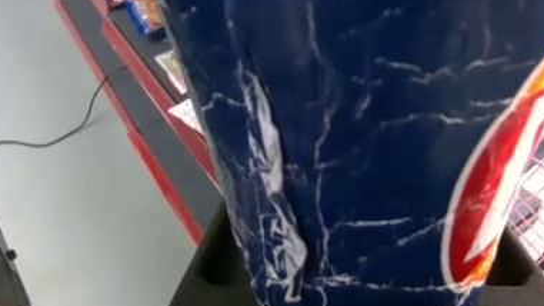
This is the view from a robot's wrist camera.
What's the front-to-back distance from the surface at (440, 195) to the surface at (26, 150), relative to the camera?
134.5 centimeters
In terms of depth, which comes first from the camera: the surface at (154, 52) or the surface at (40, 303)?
the surface at (154, 52)
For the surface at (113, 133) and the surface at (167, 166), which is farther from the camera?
the surface at (113, 133)
